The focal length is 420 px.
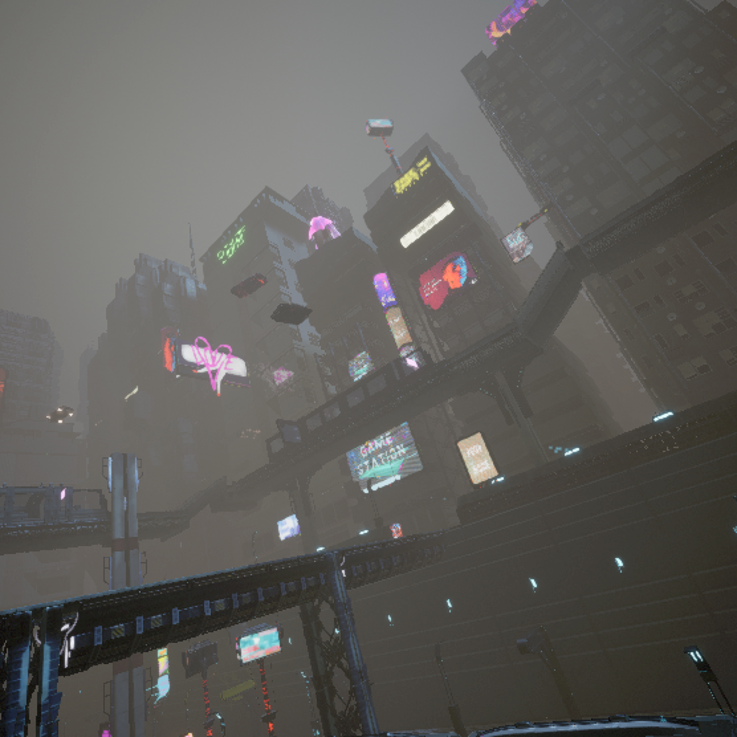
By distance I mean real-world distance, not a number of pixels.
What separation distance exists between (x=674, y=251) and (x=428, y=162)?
30273 mm

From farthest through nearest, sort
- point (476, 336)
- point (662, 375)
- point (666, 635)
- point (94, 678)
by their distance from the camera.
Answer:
point (94, 678), point (476, 336), point (662, 375), point (666, 635)

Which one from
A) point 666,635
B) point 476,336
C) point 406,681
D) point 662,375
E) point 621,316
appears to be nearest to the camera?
point 666,635

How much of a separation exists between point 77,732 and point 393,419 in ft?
224

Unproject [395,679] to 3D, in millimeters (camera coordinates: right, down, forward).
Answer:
(2018, 24200, 33177)

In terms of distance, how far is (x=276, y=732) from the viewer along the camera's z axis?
38968 mm

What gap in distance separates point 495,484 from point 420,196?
38153 millimetres

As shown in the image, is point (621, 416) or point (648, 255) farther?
point (621, 416)

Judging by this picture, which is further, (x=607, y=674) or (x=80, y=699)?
(x=80, y=699)

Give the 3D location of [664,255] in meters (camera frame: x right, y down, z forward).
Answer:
(25.49, -9.81, 38.00)

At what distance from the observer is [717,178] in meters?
28.0

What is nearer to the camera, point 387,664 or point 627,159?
point 387,664

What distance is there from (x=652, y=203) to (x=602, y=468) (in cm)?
1803

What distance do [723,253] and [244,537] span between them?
228 ft

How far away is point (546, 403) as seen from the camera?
1603 inches

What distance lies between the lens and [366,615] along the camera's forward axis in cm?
3575

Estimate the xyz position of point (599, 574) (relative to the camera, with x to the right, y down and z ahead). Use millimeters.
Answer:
(14111, 12653, 26783)

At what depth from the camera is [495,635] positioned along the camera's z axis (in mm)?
29386

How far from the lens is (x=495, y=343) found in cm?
3432

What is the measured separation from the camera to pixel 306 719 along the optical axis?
37.3 metres

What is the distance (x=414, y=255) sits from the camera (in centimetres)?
5485

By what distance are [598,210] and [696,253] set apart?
906cm

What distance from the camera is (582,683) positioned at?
26203 mm
